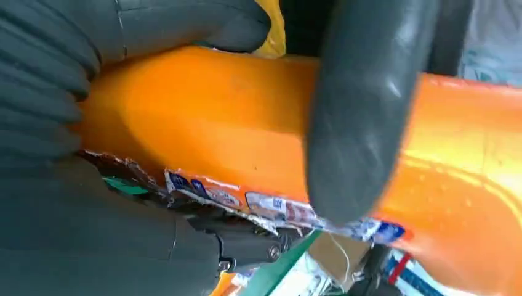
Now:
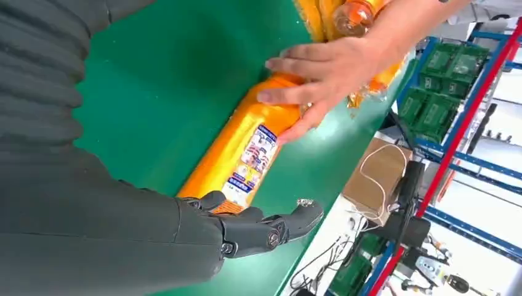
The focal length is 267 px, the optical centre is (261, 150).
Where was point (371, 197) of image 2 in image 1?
[336, 263]
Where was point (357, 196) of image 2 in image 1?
[323, 260]
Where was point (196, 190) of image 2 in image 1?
hidden
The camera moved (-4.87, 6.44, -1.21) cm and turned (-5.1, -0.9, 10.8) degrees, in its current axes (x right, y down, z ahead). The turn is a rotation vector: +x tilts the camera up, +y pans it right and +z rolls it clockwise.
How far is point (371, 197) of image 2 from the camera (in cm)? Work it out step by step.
In image 1: (336, 263)
Lens distortion: small
Corrected for the turn = (336, 263) rotated by (5.1, 0.9, -10.8) degrees = (355, 221)
Disparity in y = 221 - 197 = 24 px
Pixels from centre = 221 - 150 = 71 px
Depth = (focal length · move down - pixels from centre · move ahead) / disparity = (267 · 6.44 - 71 · (-1.21)) / 24 = (1719.48 - (-85.91)) / 24 = 1805.39 / 24 = 75.2 cm
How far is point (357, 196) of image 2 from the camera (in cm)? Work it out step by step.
In image 1: (323, 260)
Lens distortion: small
Corrected for the turn = (323, 260) rotated by (5.1, 0.9, -10.8) degrees = (342, 220)
Disparity in y = 220 - 196 = 24 px
Pixels from centre = 220 - 150 = 70 px
Depth = (focal length · move down - pixels from centre · move ahead) / disparity = (267 · 6.44 - 70 · (-1.21)) / 24 = (1719.48 - (-84.7)) / 24 = 1804.18 / 24 = 75.2 cm
